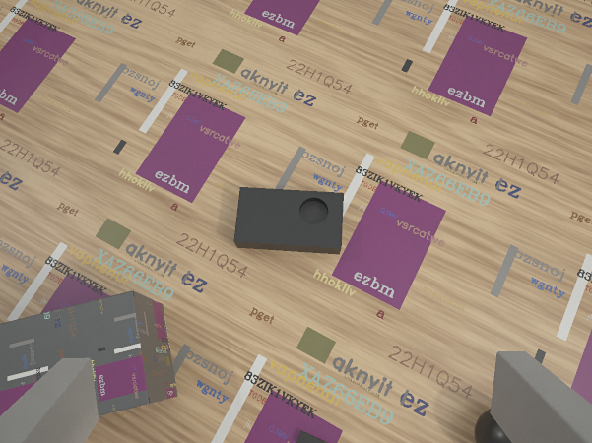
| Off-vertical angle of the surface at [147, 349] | 0 degrees |
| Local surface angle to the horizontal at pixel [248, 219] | 0 degrees |
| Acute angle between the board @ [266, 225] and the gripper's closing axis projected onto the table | 5 degrees |
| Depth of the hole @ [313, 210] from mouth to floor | 0.7 cm |
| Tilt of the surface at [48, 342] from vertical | 90 degrees |
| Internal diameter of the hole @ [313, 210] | 2.2 cm |
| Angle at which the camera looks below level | 72 degrees |
